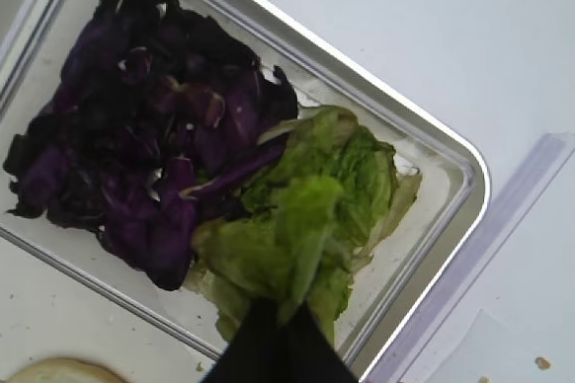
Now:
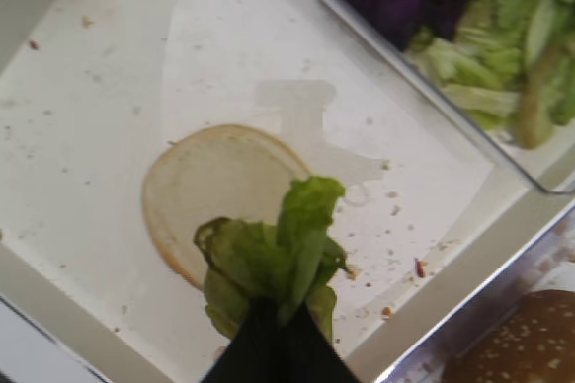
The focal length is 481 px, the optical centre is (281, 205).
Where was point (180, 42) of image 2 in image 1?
out of view
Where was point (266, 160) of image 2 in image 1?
out of view
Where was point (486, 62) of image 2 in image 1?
hidden
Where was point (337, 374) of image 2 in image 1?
on the gripper
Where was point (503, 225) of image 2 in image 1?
out of view
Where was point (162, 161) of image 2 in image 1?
out of view
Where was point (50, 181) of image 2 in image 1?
out of view
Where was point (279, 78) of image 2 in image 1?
[83, 310]
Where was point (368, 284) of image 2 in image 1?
out of view
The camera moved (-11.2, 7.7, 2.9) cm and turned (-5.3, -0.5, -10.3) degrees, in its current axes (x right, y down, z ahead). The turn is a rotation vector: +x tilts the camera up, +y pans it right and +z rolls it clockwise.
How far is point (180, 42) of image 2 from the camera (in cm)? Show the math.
Match in image 1: out of view, so can't triangulate
Estimated depth: about 24.0 cm
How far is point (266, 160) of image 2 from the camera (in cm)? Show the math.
Match in image 1: out of view, so can't triangulate
Estimated depth: about 23.9 cm
